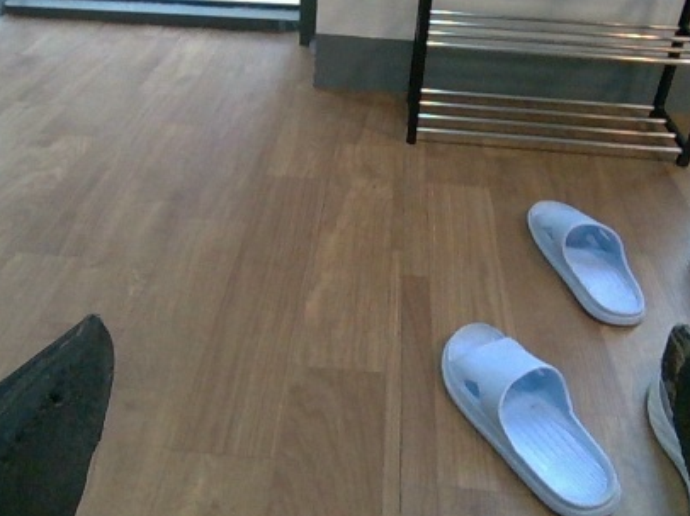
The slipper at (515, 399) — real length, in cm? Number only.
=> 23.0
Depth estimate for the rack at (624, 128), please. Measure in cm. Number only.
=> 126.6
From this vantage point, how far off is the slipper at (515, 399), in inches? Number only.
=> 27.5
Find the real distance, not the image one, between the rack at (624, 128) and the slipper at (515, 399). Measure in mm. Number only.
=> 757
